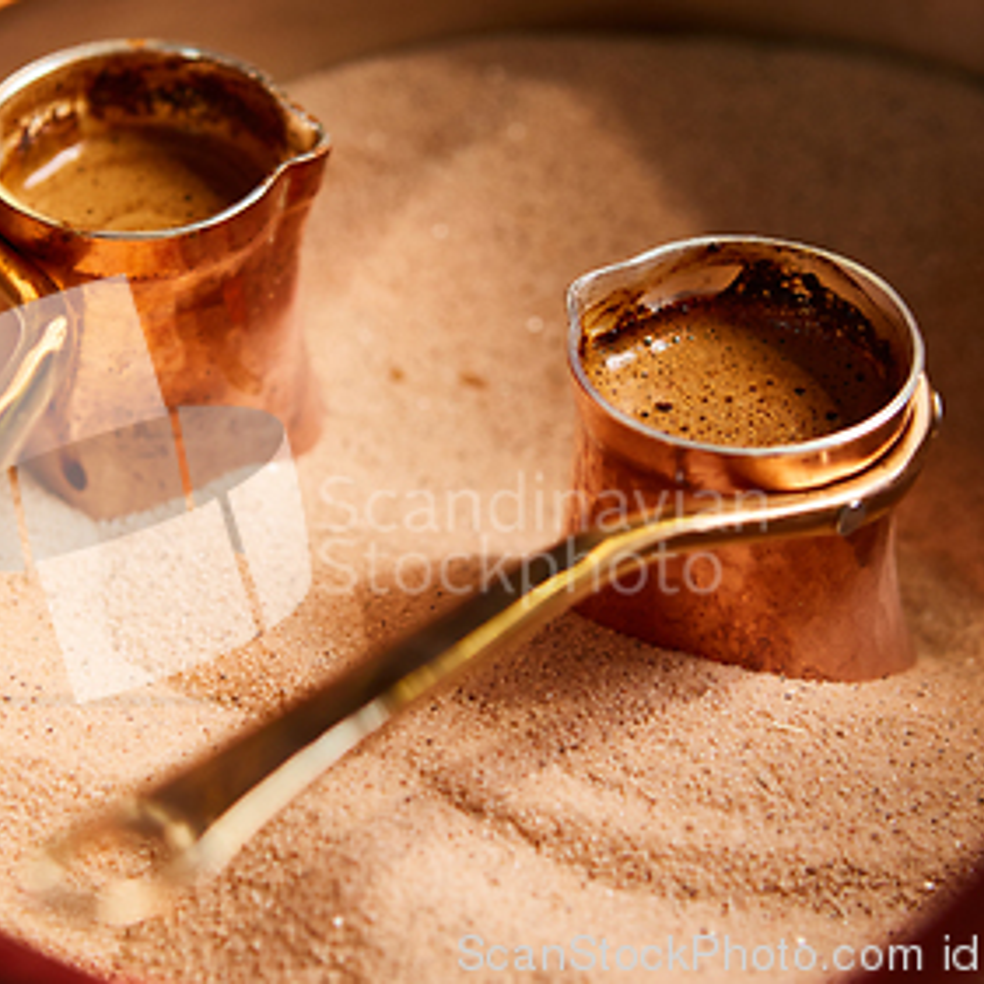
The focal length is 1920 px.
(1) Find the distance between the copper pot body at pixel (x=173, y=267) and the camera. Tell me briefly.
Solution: Maybe 343 millimetres.
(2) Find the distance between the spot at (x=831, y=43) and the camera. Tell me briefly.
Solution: Maybe 477 millimetres.
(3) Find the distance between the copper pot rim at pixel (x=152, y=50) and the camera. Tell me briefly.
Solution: Maybe 380 millimetres.
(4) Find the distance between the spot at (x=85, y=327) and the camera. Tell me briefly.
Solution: Maybe 350 millimetres.
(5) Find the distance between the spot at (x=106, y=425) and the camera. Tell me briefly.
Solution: Maybe 363 millimetres.
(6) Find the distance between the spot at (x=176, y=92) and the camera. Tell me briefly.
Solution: Maybe 386 millimetres.
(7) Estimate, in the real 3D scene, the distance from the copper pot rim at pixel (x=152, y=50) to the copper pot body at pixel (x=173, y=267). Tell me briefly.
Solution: I get 60 millimetres.
